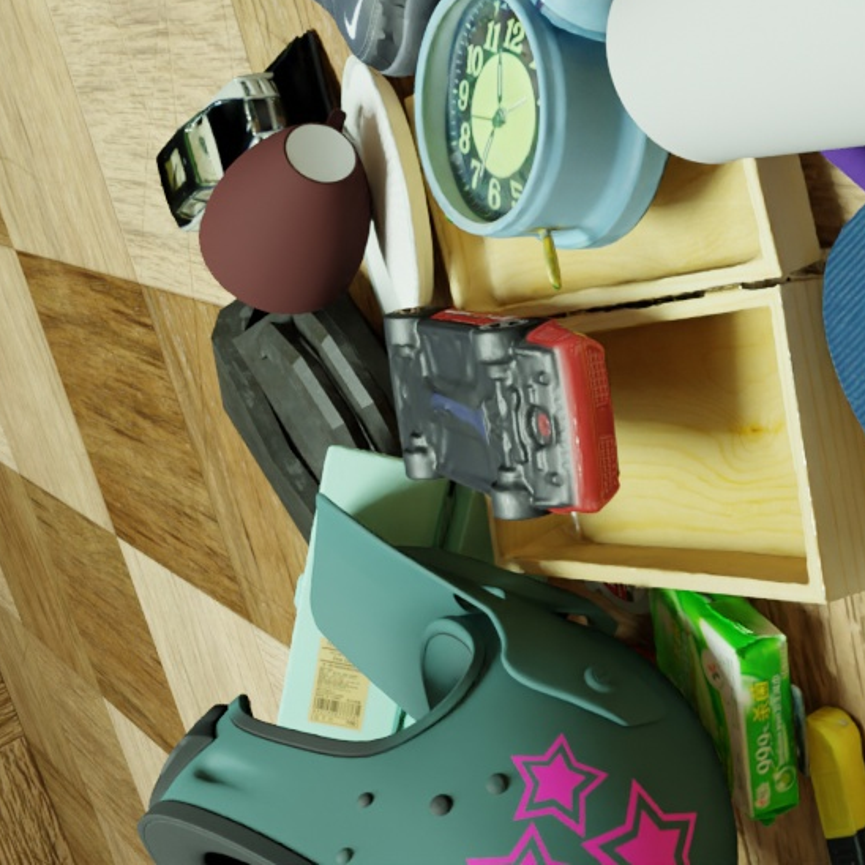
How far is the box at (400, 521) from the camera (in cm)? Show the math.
Edge pixels: (398, 457), (335, 738)
True size ≈ 15.7 cm
Apparent size = sqrt((398 - 335)^2 + (738 - 457)^2) = 288 px
Focal length ≈ 1450 px
Depth = focal length * true size / apparent size = 1450 * 15.7 / 288 = 79.0 cm
